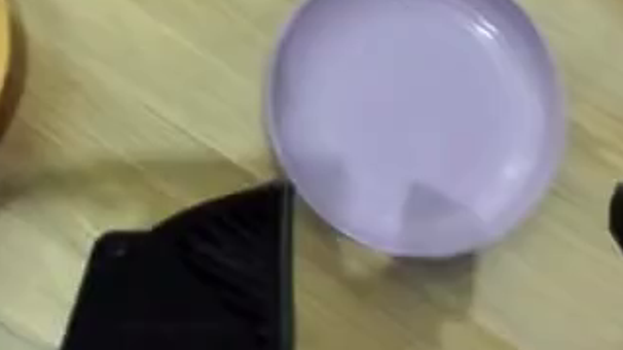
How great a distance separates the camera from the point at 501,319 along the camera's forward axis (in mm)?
427

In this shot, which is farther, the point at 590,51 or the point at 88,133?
the point at 590,51

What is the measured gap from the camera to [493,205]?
431mm

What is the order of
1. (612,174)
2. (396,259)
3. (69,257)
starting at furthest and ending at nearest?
(612,174), (396,259), (69,257)

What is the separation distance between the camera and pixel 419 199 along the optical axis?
1.399ft

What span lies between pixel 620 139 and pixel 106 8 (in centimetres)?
33.0

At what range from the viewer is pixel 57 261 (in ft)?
1.288

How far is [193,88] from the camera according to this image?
418 mm

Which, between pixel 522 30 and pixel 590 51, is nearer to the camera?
pixel 522 30

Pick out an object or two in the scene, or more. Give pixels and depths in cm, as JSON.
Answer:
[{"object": "lavender plate", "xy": [417, 100], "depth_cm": 43.5}]

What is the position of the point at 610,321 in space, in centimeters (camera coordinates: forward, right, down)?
(43.7, 18.1, 8.9)

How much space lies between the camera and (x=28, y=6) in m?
0.410

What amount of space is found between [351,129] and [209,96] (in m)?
0.087

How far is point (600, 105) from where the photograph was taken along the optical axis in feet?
1.501

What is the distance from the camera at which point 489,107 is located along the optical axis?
1.447 feet

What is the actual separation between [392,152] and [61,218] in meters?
0.196

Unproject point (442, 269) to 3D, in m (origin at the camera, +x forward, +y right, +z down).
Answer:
(0.426, 0.078, 0.056)

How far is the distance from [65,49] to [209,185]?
11.6cm
